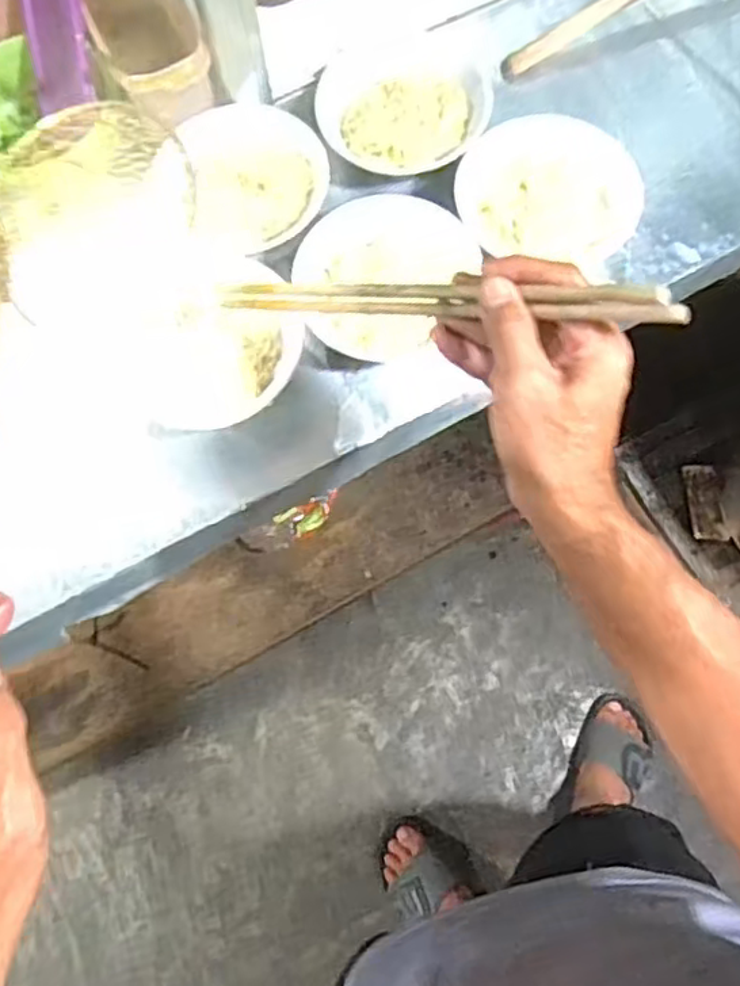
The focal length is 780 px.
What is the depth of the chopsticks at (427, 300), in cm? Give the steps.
Edge pixels: (223, 289), (688, 309)
Physical span ≈ 28.8 cm
Span in pixels = √((688 - 223)² + (309 - 289)²) = 465 px
Depth = focal length · physical span / span in pixels = 780 · 28.8 / 465 = 48.3 cm
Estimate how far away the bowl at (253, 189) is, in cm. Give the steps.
Edge pixels: (192, 170), (330, 170)
Physical span ≈ 12.6 cm
Span in pixels = 330 - 192 = 138 px
Depth = focal length · physical span / span in pixels = 780 · 12.6 / 138 = 71.2 cm
